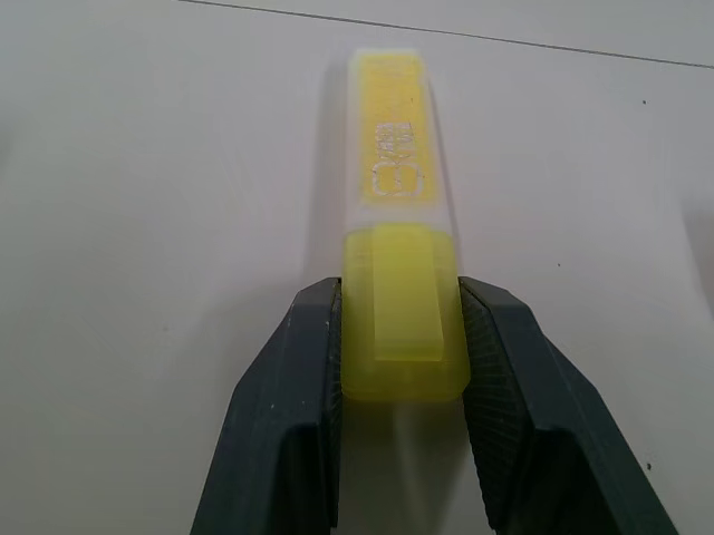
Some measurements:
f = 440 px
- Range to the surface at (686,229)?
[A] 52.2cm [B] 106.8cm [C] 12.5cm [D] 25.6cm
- [C] 12.5cm
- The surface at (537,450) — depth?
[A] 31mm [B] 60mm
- [B] 60mm
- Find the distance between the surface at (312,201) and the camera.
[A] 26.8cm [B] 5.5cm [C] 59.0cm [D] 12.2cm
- [D] 12.2cm
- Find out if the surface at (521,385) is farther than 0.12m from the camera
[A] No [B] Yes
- [A] No
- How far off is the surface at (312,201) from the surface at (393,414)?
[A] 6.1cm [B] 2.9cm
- [A] 6.1cm
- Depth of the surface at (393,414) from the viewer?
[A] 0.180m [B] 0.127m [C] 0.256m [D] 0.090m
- [D] 0.090m
